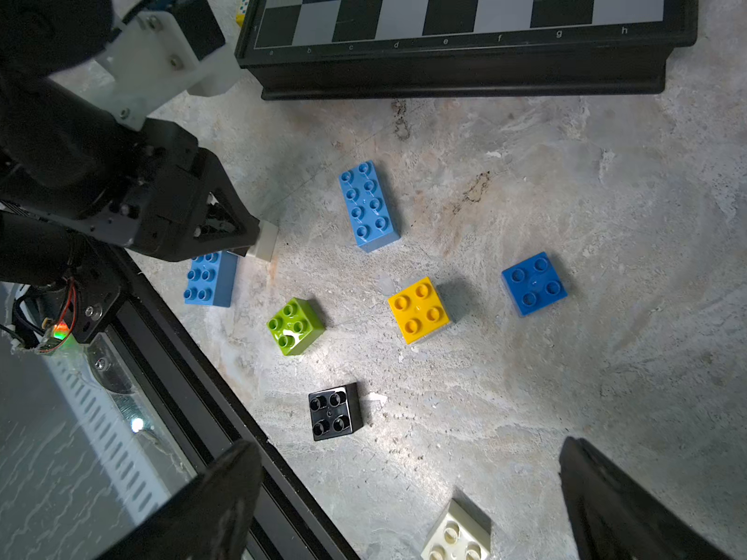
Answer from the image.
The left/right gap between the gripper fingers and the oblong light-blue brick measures 17.0 cm left.
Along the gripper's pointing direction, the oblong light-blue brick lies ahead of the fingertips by 17.7 cm.
